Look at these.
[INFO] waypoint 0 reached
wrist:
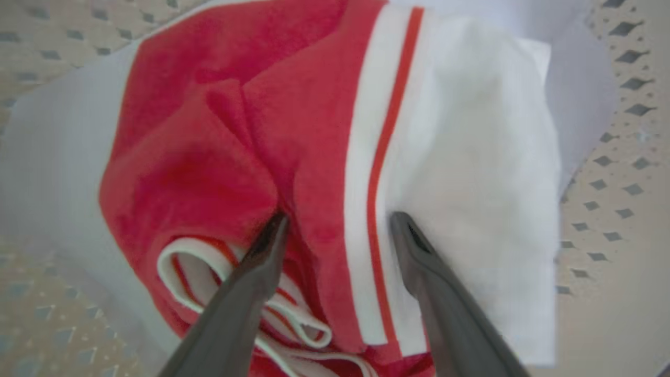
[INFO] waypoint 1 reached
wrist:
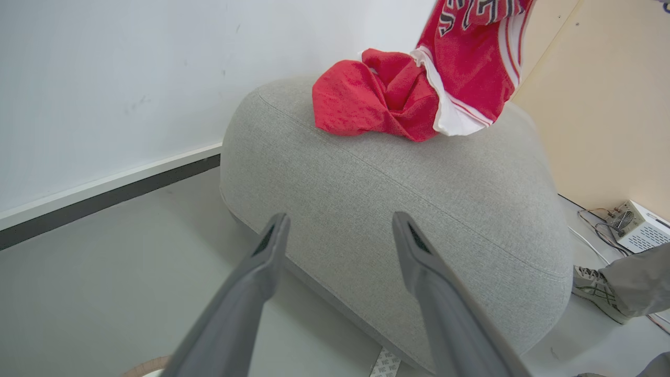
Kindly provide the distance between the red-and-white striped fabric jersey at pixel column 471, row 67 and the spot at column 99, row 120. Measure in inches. 23.2
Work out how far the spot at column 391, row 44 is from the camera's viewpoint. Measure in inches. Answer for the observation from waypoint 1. 46.7
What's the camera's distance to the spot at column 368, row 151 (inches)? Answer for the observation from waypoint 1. 13.3
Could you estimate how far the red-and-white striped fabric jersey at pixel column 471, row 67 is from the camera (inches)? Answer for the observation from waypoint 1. 12.1
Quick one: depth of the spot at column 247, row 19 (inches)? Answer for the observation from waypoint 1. 21.5
